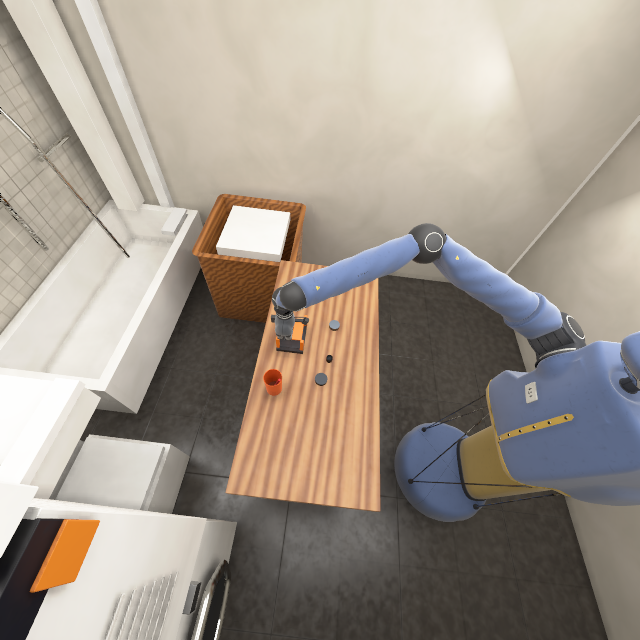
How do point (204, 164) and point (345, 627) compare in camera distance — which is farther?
point (204, 164)

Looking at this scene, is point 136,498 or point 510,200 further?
point 510,200

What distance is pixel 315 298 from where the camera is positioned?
0.87 meters

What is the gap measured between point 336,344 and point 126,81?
1.97 m

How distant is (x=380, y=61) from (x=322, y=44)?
0.31 meters

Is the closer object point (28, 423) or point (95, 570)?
point (95, 570)

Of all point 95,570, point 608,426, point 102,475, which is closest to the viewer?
point 95,570

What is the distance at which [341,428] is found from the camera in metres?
1.33

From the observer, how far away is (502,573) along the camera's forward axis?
1716 millimetres

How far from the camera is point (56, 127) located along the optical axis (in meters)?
1.93

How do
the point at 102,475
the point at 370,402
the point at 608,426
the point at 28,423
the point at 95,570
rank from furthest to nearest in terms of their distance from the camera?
the point at 102,475 > the point at 370,402 > the point at 28,423 > the point at 608,426 > the point at 95,570

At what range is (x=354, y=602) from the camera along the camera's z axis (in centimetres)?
160.3

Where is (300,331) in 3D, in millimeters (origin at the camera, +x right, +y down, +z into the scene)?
(-96, 57, 1498)

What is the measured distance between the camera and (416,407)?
221.7 cm

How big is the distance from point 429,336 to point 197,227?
83.53 inches

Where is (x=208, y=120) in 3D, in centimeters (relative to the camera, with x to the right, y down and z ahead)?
(-70.9, -126.8, 193.7)

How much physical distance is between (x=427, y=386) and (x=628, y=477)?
5.044 ft

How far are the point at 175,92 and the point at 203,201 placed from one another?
2.450 ft

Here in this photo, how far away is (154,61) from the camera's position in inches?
67.27

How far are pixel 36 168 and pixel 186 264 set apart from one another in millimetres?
981

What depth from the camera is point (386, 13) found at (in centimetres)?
146.0

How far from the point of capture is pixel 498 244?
250.4 cm

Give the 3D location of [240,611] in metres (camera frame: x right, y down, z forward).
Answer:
(-0.405, 1.485, 1.553)
